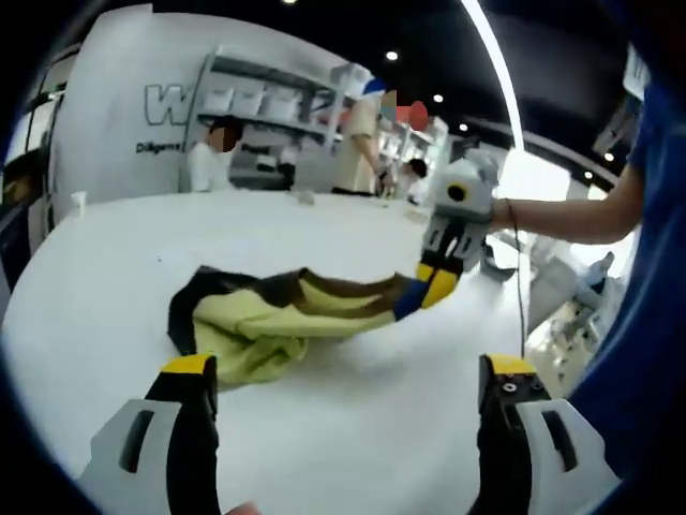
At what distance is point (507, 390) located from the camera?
0.062m

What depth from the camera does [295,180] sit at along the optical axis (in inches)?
81.11

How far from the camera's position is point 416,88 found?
11.036 ft

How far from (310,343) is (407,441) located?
0.182 metres

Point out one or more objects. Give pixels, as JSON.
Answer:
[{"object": "bare forearm", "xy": [568, 218]}]

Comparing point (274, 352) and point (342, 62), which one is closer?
point (274, 352)

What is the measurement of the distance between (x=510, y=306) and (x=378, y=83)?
4003 millimetres

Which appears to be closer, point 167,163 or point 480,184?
point 480,184

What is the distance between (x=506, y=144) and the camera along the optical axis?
378.9 cm

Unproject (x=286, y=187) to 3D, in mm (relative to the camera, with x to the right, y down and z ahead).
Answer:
(-635, -722, 2218)

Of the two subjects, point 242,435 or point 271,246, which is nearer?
point 242,435

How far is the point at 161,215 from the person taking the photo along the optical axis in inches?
21.28

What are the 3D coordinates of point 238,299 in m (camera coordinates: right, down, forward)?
(-0.124, 0.048, 0.233)

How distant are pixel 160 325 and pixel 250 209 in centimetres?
61.6

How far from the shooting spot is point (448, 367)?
30.0 centimetres

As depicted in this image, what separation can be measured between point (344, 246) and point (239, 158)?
7.883 feet

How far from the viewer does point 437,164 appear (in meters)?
4.522

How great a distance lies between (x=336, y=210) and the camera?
3.360 feet
